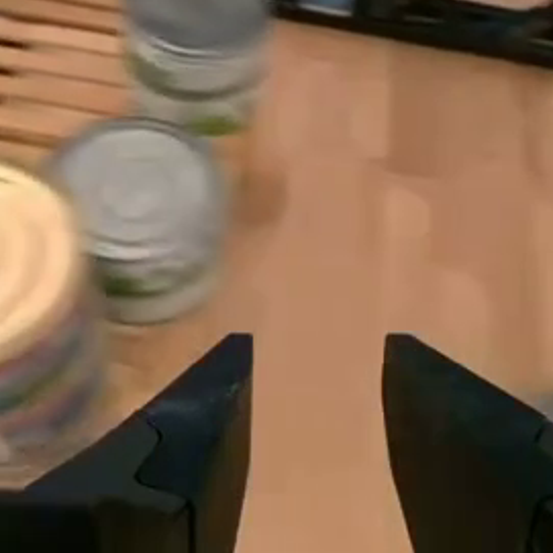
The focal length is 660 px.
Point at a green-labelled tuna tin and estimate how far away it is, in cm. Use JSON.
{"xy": [196, 7], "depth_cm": 37.6}
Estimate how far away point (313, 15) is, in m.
0.741
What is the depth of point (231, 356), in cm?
9.5
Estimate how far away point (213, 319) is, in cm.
52.2
